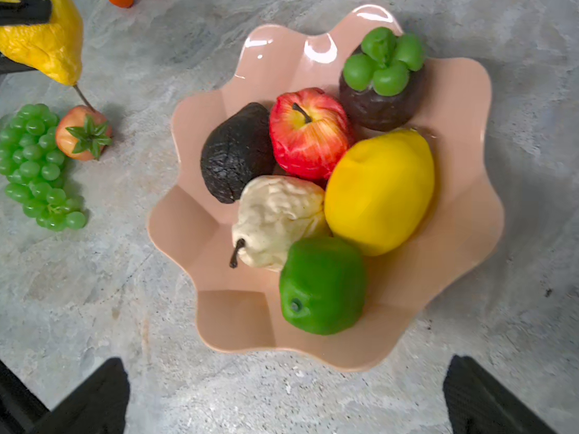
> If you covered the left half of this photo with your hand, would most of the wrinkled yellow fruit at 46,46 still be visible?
no
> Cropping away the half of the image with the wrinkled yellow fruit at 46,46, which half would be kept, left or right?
right
